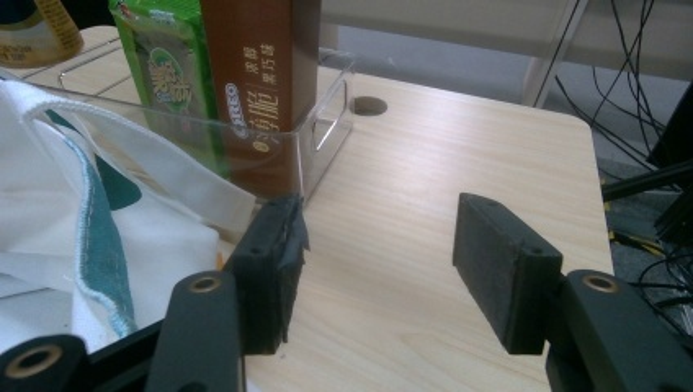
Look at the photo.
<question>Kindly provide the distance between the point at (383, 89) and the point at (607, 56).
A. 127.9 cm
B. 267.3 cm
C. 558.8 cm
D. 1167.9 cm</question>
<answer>A</answer>
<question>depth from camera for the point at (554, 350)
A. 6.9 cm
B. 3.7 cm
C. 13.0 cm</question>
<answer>A</answer>
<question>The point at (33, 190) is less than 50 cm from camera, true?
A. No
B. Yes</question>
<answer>B</answer>
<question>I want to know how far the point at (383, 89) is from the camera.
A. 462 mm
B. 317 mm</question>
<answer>A</answer>
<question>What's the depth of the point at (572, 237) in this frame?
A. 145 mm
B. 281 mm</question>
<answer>B</answer>
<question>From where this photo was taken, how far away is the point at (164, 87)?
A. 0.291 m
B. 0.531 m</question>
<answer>A</answer>
